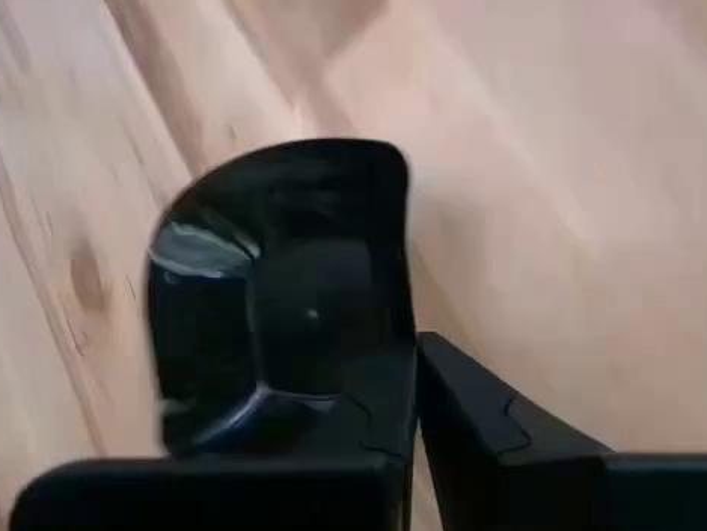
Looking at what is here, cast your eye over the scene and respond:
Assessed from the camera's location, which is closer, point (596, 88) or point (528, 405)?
point (528, 405)

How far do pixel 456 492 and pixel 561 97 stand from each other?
9.6cm

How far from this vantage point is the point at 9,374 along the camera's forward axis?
0.22 m

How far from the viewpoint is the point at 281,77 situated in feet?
0.53

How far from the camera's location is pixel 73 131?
0.21 metres

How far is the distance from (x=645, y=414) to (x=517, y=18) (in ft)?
0.33

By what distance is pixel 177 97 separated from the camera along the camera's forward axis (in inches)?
7.20

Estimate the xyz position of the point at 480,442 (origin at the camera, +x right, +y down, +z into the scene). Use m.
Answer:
(0.016, 0.022, 0.061)

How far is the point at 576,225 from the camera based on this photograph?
0.12 meters

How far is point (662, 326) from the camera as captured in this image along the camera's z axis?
0.344 feet

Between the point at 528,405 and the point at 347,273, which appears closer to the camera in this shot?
the point at 528,405

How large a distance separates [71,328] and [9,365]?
1.81 inches

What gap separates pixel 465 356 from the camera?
0.09 meters

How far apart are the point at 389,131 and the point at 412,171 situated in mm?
14

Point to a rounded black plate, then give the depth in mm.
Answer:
[284, 296], 125 mm

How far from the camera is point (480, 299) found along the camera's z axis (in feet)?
0.41

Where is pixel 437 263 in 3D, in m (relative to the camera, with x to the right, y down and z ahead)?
(0.023, -0.001, 0.131)

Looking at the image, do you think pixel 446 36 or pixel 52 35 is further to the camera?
pixel 52 35
